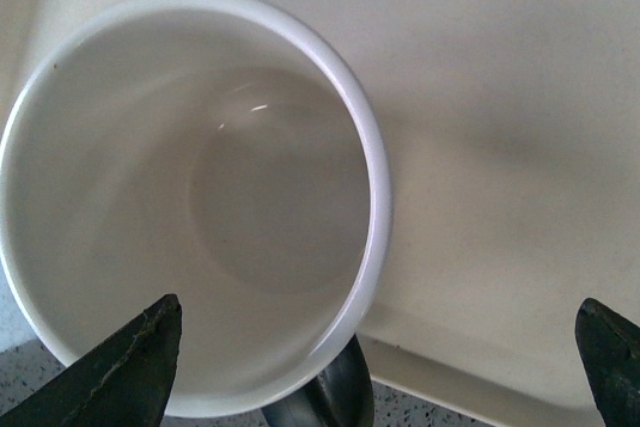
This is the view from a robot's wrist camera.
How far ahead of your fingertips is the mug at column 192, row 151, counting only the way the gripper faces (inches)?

That'd be 4 inches.

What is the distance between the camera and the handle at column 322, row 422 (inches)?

Its depth is about 4 inches.

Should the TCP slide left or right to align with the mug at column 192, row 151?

I'm going with left.

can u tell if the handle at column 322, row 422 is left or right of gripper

Left.

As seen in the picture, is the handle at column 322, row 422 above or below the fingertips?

In the picture, the handle at column 322, row 422 is below the fingertips.

